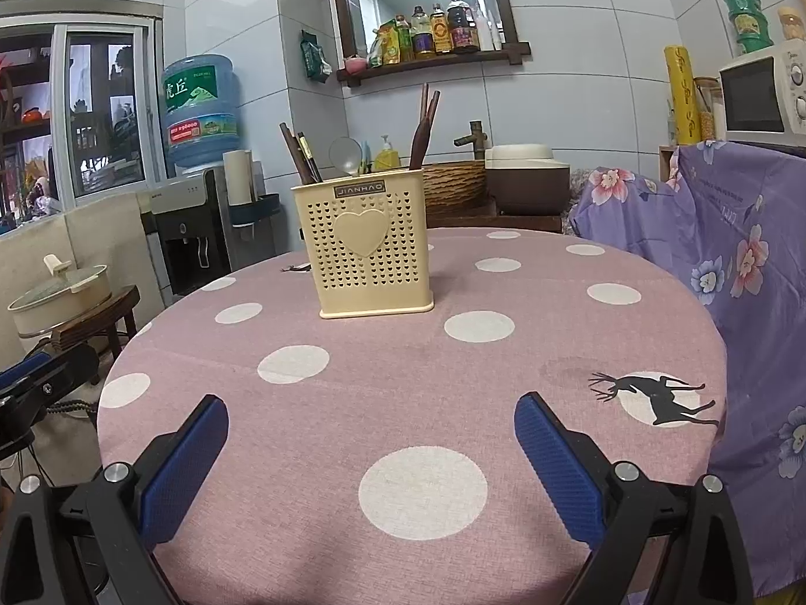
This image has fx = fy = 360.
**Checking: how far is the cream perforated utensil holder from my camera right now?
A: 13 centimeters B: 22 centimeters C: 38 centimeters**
C

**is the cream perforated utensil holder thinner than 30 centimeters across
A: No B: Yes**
B

